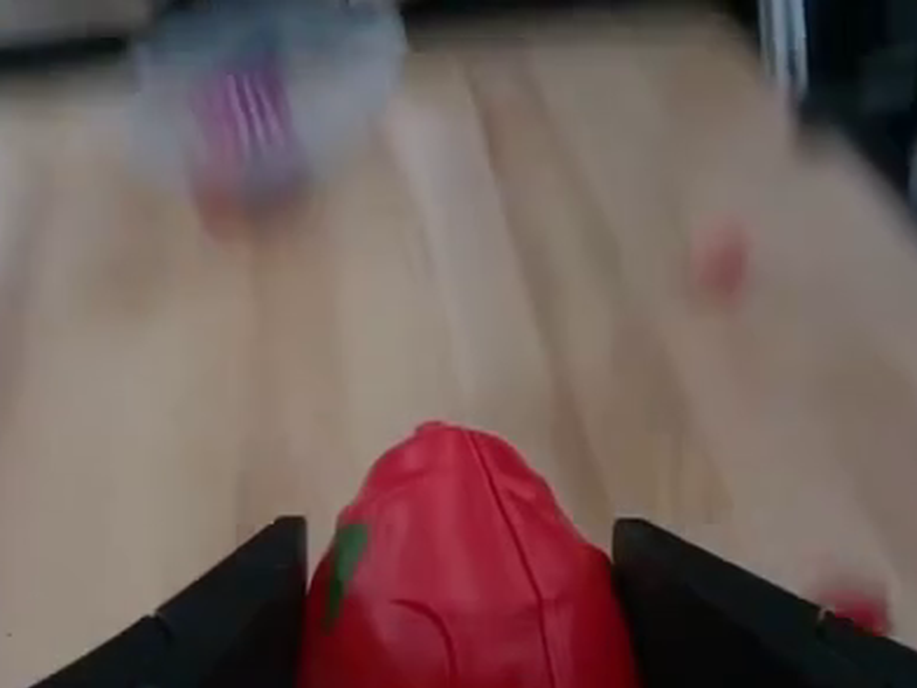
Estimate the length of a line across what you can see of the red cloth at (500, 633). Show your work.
Real span ≈ 3.9 cm
Edge pixels: (305, 633), (625, 633)
Apparent span = 625 - 305 = 320 px
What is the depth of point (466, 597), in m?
0.086
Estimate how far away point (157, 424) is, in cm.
32.9
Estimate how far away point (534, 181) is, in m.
0.428
